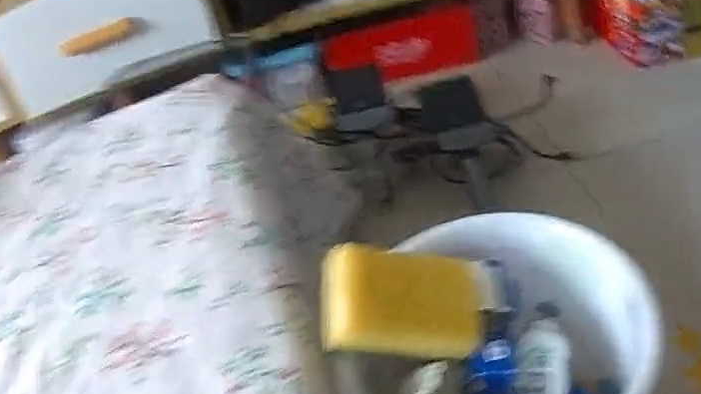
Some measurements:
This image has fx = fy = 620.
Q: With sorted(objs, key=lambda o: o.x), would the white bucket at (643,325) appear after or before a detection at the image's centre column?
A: after
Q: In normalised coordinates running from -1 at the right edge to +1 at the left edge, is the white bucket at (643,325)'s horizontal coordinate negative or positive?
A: negative
